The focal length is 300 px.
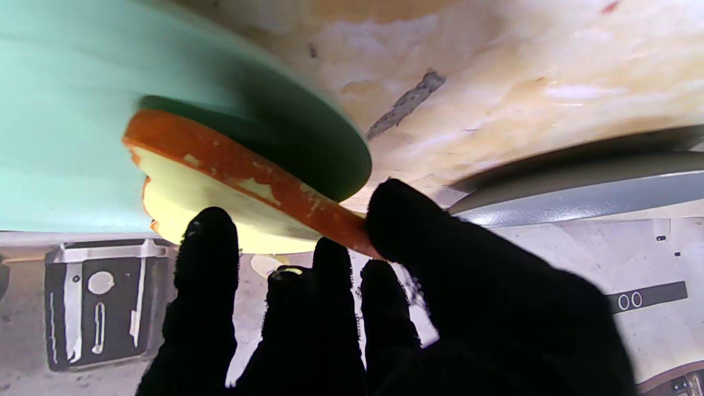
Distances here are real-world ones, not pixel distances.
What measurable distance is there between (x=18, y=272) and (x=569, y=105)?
0.41 meters

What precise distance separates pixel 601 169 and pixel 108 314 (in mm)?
390

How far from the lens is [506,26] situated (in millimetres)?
70

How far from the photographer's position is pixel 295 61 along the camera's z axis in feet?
0.25

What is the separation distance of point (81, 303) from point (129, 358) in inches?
2.63

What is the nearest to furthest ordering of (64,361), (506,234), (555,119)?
(555,119) → (64,361) → (506,234)

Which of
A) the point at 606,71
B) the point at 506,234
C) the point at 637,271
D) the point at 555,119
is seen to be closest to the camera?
the point at 606,71

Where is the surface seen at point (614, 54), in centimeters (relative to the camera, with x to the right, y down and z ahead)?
(7.8, -4.0, 8.3)

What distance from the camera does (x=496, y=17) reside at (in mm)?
67

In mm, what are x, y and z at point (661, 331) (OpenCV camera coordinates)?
(647, 270, 588)

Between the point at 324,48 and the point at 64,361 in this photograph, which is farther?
the point at 64,361

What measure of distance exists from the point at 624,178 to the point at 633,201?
0.16 m

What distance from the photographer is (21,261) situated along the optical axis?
0.846 feet

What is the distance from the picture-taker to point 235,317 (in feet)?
1.07

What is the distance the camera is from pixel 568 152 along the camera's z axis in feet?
0.55

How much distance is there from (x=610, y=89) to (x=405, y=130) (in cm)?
7.1

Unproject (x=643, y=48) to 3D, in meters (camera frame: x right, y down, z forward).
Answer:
(0.085, -0.041, 0.081)

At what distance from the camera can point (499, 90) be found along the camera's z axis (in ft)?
0.32

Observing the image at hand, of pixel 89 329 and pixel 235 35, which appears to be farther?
pixel 89 329

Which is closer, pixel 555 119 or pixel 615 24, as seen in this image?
pixel 615 24

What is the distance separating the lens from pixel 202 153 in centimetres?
7.6

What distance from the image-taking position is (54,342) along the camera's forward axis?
255 millimetres
